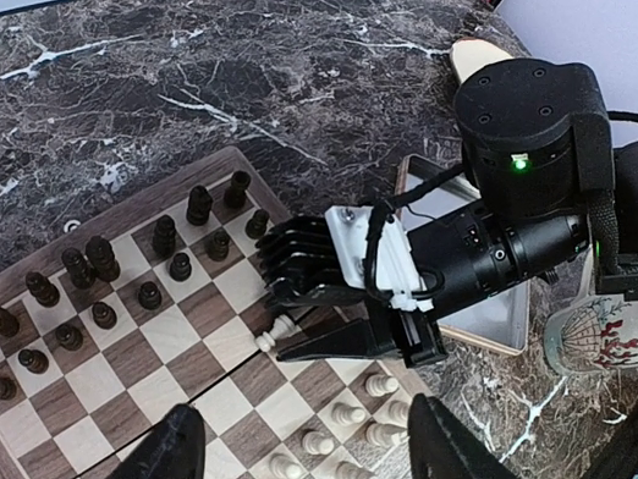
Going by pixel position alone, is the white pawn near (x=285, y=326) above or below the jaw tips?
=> above
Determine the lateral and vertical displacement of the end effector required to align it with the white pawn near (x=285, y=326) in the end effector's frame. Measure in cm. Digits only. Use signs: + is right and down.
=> (-1.1, 10.0)
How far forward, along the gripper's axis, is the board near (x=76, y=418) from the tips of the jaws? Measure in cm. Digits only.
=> 7.6
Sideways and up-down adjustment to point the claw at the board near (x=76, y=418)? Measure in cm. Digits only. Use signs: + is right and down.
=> (-14.2, 12.6)
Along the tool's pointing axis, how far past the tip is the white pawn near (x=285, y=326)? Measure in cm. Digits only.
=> 15.1
